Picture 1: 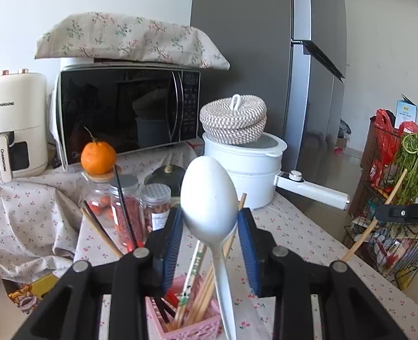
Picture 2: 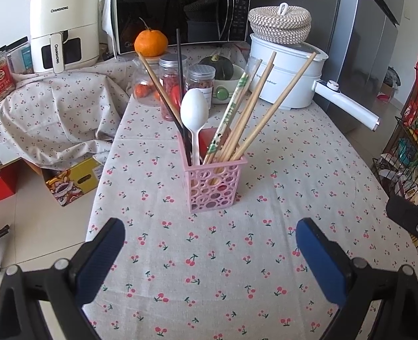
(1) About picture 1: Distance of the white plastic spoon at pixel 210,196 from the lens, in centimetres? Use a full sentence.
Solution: Judging by eye, the white plastic spoon at pixel 210,196 is 11.8 centimeters from the camera.
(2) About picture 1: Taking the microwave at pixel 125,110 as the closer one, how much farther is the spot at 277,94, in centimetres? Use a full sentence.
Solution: The spot at 277,94 sits deeper in the scene than the microwave at pixel 125,110, by 13.0 centimeters.
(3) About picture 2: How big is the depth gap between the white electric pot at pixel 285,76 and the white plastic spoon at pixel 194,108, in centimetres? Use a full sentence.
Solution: The extra depth of the white electric pot at pixel 285,76 over the white plastic spoon at pixel 194,108 is 21.9 centimeters.
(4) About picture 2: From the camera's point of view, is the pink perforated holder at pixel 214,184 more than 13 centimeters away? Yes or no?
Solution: Yes
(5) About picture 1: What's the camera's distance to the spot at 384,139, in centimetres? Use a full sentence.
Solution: The spot at 384,139 lies at roughly 43.2 centimeters from the camera.
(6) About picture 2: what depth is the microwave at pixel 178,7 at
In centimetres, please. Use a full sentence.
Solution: Relative to the camera, the microwave at pixel 178,7 sits at a depth of 45.1 centimeters.
